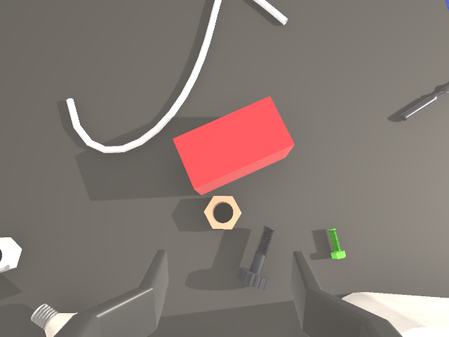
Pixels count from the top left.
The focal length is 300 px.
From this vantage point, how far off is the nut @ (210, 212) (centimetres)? 23.5 cm.
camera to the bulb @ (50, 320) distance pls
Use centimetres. 21.9 cm.
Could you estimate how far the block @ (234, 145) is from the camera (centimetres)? 21.5 cm.
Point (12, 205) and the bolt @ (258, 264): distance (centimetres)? 21.4 cm.
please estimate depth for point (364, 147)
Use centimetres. 25.3 cm.
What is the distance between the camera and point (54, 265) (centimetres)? 24.7 cm.
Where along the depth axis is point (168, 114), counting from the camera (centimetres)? 26.0 cm.
